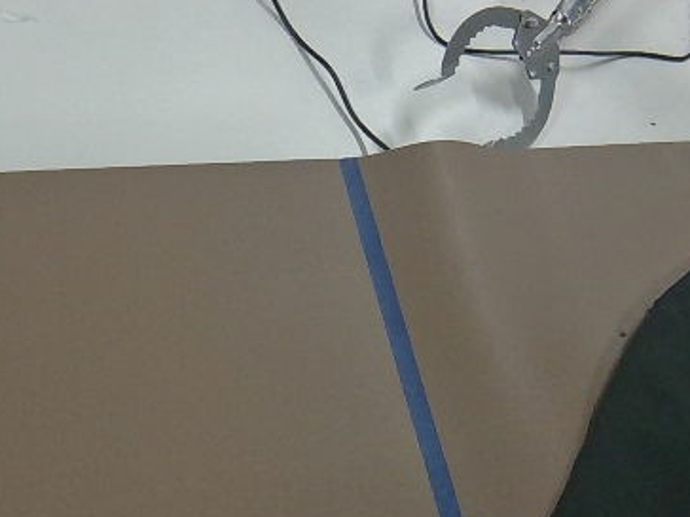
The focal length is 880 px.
How far is pixel x=408, y=235 from where the picture was taken? In mm, please. Just the number.
Answer: 451
Estimate depth: pixel x=598, y=313. In mm, please. Just the number.
Answer: 460
Give me the depth of pixel x=380, y=182. In mm, please. Just the number.
Answer: 463
Quick one: depth of pixel x=154, y=196? In mm, please. Just the number.
Answer: 424
How far away does pixel x=162, y=211 sit from the point where this was shot? In mm, please. Just the number.
Answer: 420
How far off is pixel x=243, y=313 from whoever took this picture? In mm, please. Just the number.
Answer: 405
how far is it pixel x=154, y=196 to pixel x=423, y=402
In mm, please. Just the number.
Answer: 162
Find the depth of pixel x=423, y=402. In mm, please. Just the number.
Answer: 407
